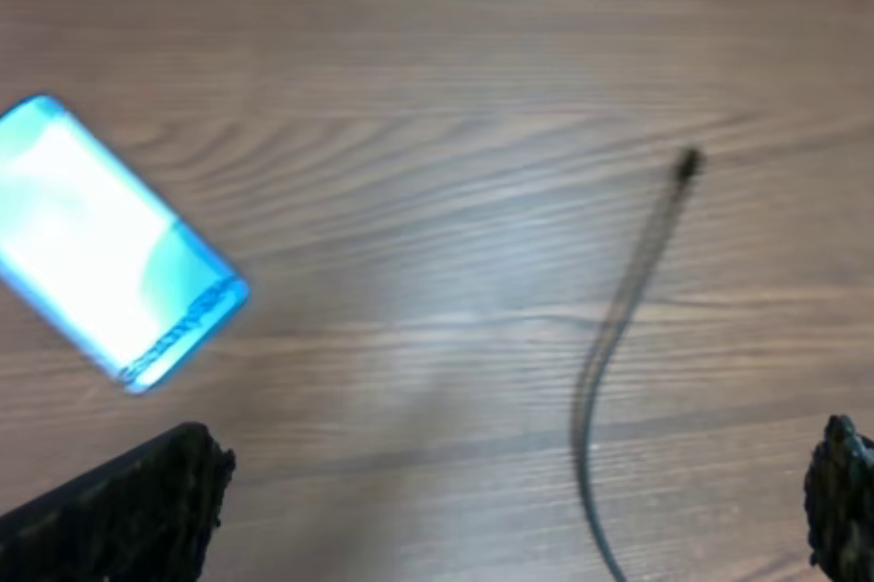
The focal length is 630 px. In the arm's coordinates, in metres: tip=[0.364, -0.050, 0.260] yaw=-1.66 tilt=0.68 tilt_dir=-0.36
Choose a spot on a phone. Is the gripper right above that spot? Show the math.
Phone: at (35, 198)
Spot straight below the gripper: (421, 384)
Error right in the image: about -0.204 m
Error up in the image: about 0.093 m
Image right, in the arm's axes = (cos(yaw), sin(yaw)) = (cos(-1.66), sin(-1.66)) = (-0.089, -0.996)
Image up, in the arm's axes = (-sin(yaw), cos(yaw)) = (0.996, -0.089)
Move = error right * image right + error up * image up = -0.204 * (-0.089, -0.996) + 0.093 * (0.996, -0.089) = (0.111, 0.195) m
Goal = tip + move = (0.364, -0.050) + (0.111, 0.195) = (0.475, 0.145) m
Distance to move = sqrt(0.111^2 + 0.195^2) = 0.224 m
Lined up (within 0.02 m)? 0.224 >= 0.02, so no
